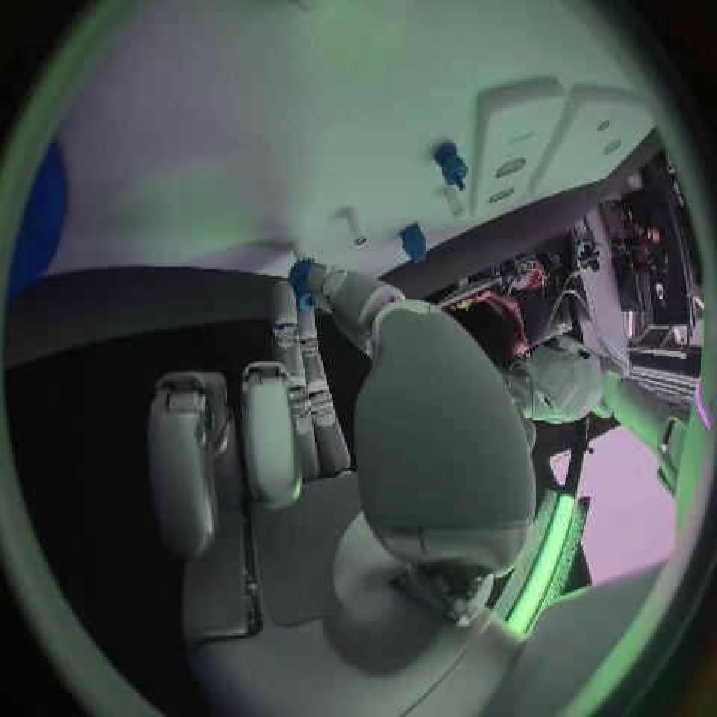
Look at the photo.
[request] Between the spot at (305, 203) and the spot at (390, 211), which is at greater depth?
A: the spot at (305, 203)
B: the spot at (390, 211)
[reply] B: the spot at (390, 211)
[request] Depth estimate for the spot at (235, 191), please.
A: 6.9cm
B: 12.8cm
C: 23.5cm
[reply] A: 6.9cm
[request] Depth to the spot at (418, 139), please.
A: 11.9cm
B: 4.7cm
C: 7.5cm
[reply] C: 7.5cm
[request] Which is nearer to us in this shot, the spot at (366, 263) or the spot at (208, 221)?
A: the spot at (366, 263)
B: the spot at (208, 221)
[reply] B: the spot at (208, 221)
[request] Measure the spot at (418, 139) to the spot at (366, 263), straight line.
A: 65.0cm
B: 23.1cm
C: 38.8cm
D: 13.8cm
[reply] D: 13.8cm
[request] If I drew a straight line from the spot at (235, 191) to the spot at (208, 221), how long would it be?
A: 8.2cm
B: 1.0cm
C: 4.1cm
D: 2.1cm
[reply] D: 2.1cm
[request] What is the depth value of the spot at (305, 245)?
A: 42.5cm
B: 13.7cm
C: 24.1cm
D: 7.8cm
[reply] B: 13.7cm
